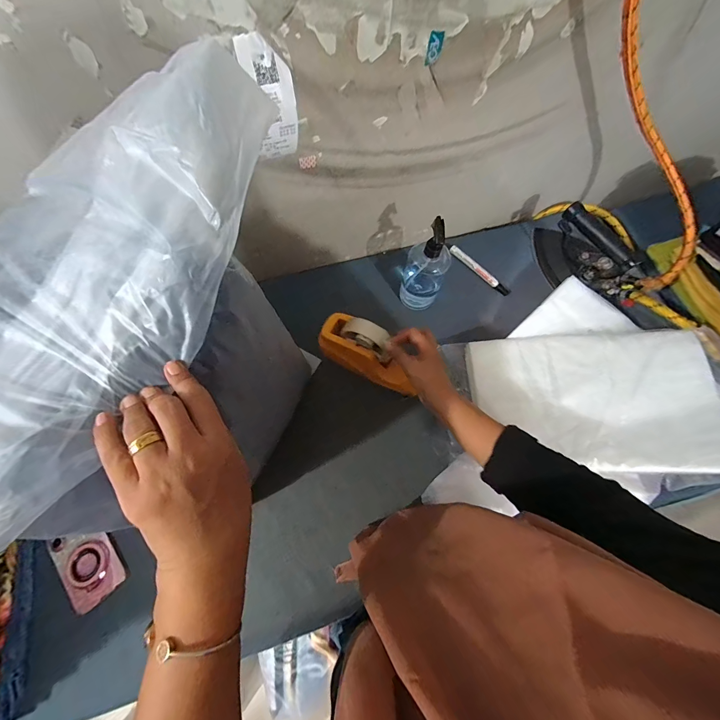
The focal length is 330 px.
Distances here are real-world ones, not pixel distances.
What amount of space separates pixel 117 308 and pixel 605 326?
0.714m

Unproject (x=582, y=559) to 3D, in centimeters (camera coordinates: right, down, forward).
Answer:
(14.3, 12.9, 21.3)

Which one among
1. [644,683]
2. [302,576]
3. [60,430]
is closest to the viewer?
[644,683]

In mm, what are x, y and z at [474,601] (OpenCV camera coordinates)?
(83, 175, 240)

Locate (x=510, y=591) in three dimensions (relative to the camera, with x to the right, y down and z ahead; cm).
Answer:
(10.4, 16.0, 22.8)

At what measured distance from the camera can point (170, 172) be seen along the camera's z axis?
25.3cm

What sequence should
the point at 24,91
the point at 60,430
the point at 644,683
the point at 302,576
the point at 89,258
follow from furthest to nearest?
the point at 302,576, the point at 24,91, the point at 89,258, the point at 60,430, the point at 644,683

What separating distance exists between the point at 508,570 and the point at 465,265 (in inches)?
22.45

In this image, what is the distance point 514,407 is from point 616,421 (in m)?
0.147

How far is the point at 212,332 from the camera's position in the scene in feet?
0.891

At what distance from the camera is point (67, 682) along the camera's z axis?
462mm

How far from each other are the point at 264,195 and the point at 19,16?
26.9 cm

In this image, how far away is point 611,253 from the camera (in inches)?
23.37

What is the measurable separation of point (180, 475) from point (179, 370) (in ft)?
0.284

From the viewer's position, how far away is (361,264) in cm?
69.7

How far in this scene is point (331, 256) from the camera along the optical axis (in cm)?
66.3

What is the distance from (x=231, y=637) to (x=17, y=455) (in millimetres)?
175

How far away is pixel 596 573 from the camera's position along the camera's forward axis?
20.0 cm

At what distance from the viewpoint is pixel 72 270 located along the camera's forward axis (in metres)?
0.263

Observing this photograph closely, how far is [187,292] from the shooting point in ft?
0.833

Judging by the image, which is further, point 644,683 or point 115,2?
point 115,2

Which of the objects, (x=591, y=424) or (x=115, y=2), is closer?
(x=115, y=2)
